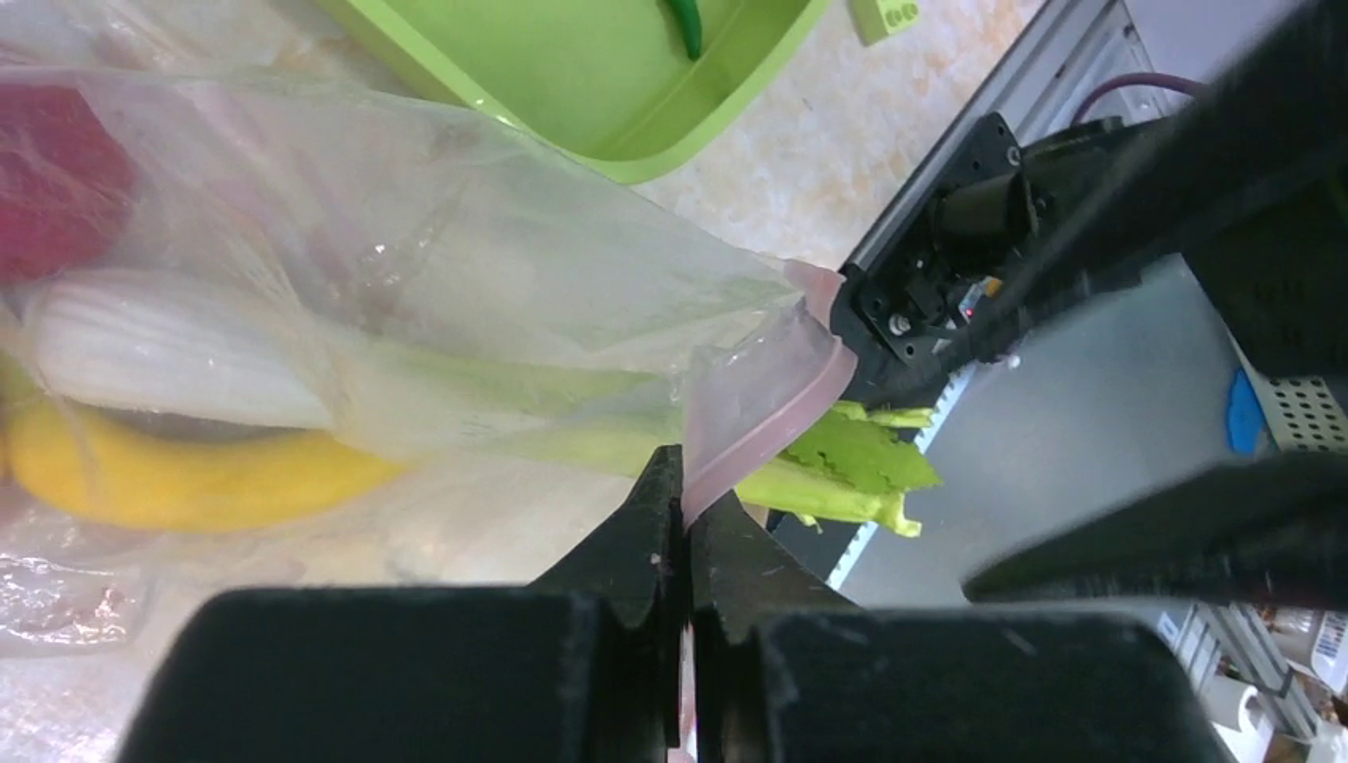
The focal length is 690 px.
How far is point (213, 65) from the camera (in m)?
0.263
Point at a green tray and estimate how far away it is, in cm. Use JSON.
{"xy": [573, 67], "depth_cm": 33.6}
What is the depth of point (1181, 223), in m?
0.104
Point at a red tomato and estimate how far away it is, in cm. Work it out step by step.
Pixel: (67, 175)
Endpoints: (67, 88), (67, 266)
Apparent size = 266 − 88 = 178 px
Physical size ≈ 6.2 cm
Distance from the camera = focal length × physical size / apparent size = 690 × 6.2 / 178 = 24.0 cm
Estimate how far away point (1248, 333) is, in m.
0.144
